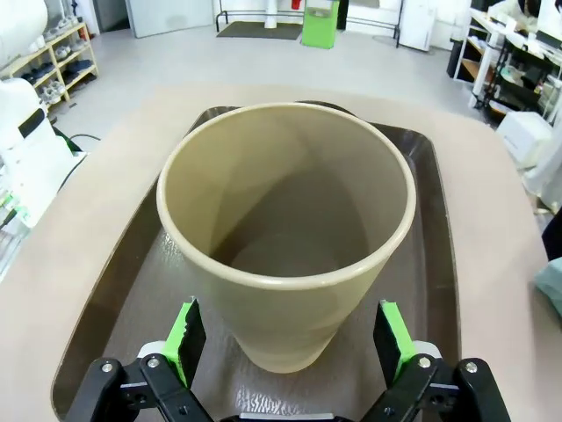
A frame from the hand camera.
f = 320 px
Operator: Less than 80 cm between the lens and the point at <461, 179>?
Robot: yes
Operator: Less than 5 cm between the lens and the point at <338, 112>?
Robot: no
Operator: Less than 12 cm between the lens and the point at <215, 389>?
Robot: no
